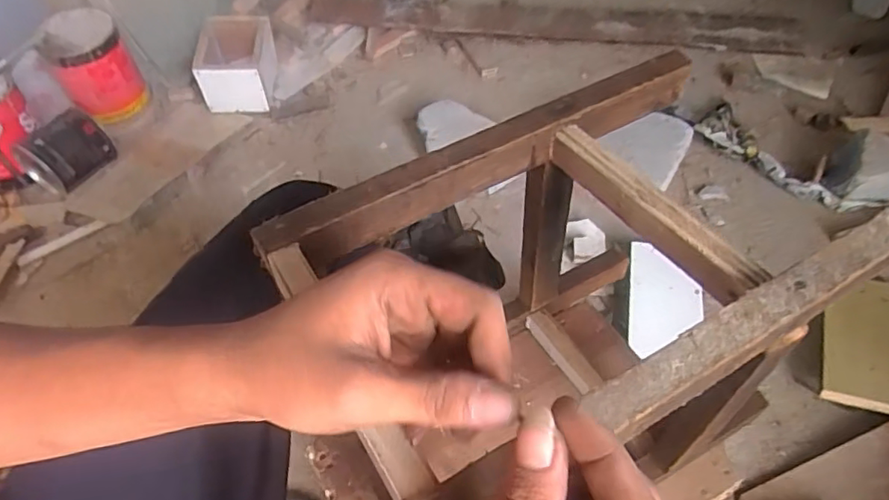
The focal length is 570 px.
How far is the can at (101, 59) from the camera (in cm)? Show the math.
Endpoints: (63, 11), (124, 123)
True size ≈ 26.0 cm
Size in pixels = √((124 - 63)² + (123 - 11)²) = 128 px
Distance from the camera = focal length · true size / size in pixels = 570 · 26.0 / 128 = 115.8 cm
